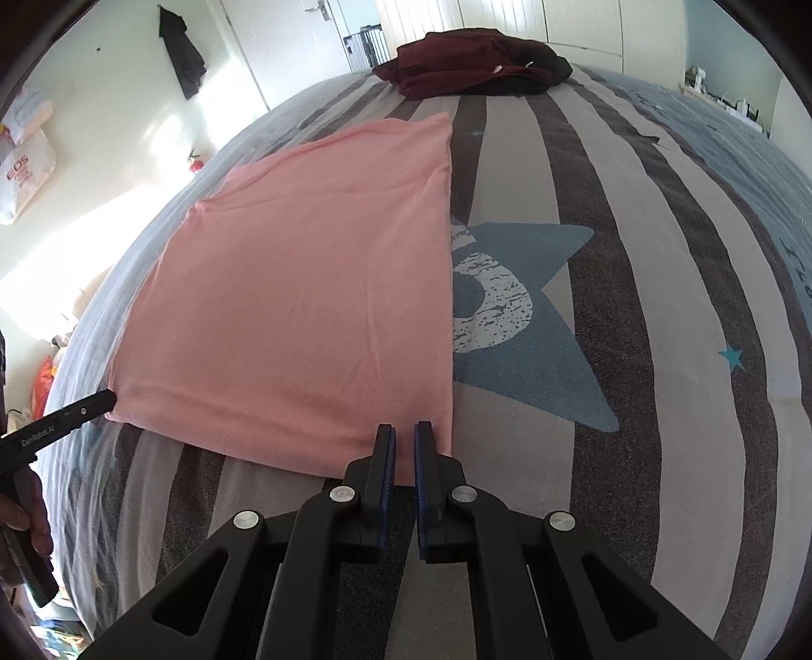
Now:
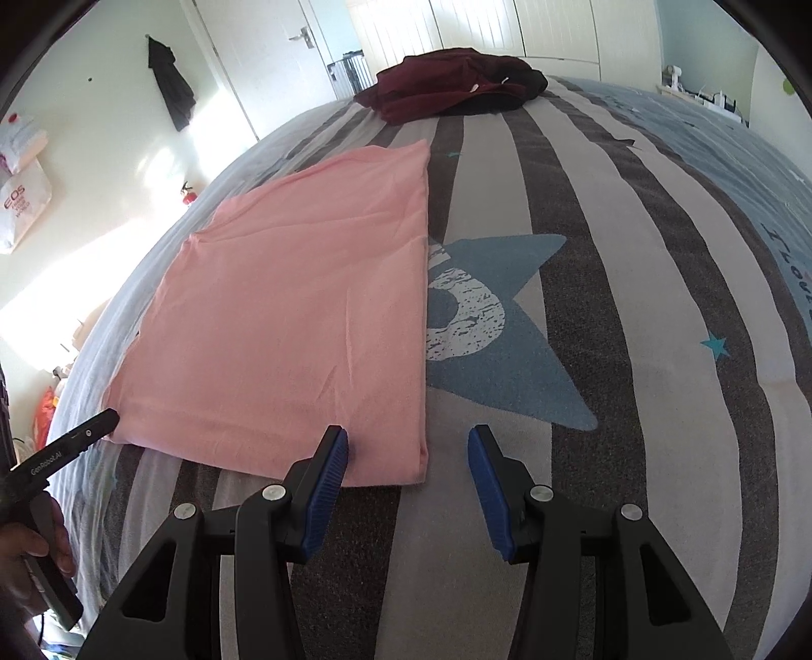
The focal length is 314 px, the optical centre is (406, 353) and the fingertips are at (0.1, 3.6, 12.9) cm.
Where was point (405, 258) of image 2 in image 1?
[428, 237]
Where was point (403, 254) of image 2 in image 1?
[426, 232]
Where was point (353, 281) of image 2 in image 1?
[374, 258]
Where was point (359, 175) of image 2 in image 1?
[378, 148]
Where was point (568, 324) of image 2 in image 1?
[596, 321]
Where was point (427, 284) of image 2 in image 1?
[452, 267]
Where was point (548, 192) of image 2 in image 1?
[576, 182]
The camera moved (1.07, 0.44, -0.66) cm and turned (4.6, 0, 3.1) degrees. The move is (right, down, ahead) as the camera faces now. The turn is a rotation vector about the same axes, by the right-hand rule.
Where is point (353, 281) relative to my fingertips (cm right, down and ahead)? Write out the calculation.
Match in image 1: (374, 258)
Lens distortion: small
Corrected for the turn = (374, 258) rotated by (-4.6, 0, -3.1) degrees = (370, 287)
Parallax in x = 370 - 353 = 17 px
Pixels from centre = 370 - 406 = -36 px
Depth = (focal length * move right - pixels from centre * move ahead) / parallax = (314 * 1.07 - (-36) * (-0.66)) / 17 = (335.98 - 23.76) / 17 = 312.22 / 17 = 18.4 cm
Right of the camera = (x - centre x) * depth / focal length = (353 - 406) * 18.4 / 314 = -3.1 cm
Down from the camera = (y - centre y) * depth / focal length = (281 - 353) * 18.4 / 314 = -4.2 cm
Offset = (right, down, depth) - fingertips = (-3.1, -4.2, 18.4) - (0.1, 3.6, 12.9) = (-3.2, -7.8, 5.5) cm
Between the fingers? no
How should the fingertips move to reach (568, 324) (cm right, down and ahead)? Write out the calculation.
Match in image 1: (596, 321)
Lens distortion: too large to triangulate
Depth ~ 13.6 cm
Right of the camera ~ 7.8 cm
Down from the camera ~ -1.4 cm
Offset = (right, down, depth) - fingertips = (7.8, -1.4, 13.6) - (0.1, 3.6, 12.9) = (7.7, -5.0, 0.7) cm
Between the fingers? no
